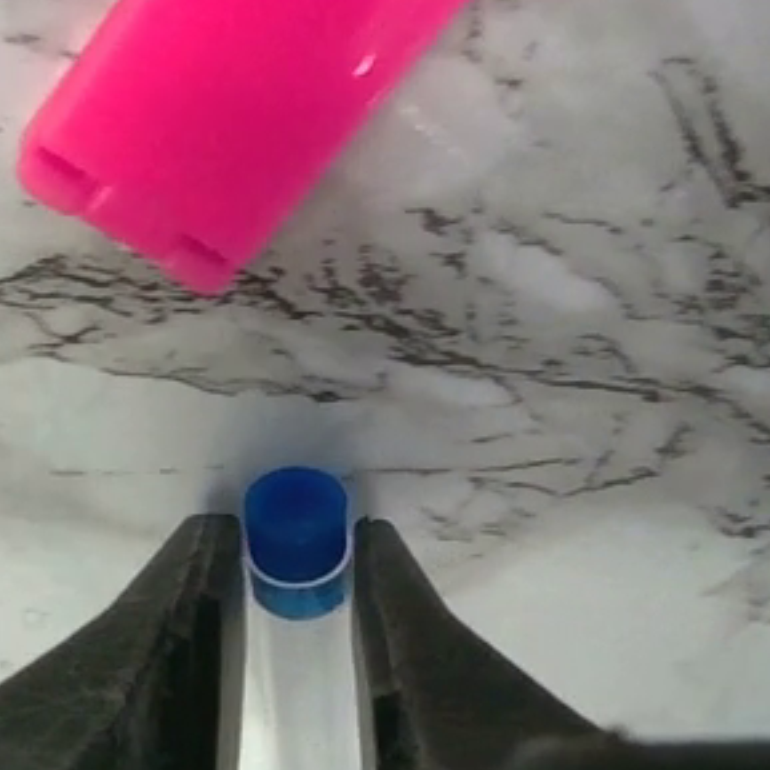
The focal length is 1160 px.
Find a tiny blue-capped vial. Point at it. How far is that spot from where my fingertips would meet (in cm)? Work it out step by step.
Where the fingertips would meet: at (296, 541), depth ≈ 14.9 cm
Tiny blue-capped vial: at (294, 499), depth ≈ 14.7 cm
Ahead = object depth - fingertip depth = 14.7 - 14.9 = -0.2 cm
Right of the fingertips ≈ 0.0 cm
Down from the fingertips ≈ -0.6 cm
Distance = √(ahead² + right² + down²) = √((-0.2)² + 0.0² + (-0.6)²) = 0.6 cm
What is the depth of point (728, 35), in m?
0.118
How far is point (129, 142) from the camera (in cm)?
11.1
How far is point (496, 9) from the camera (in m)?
0.114
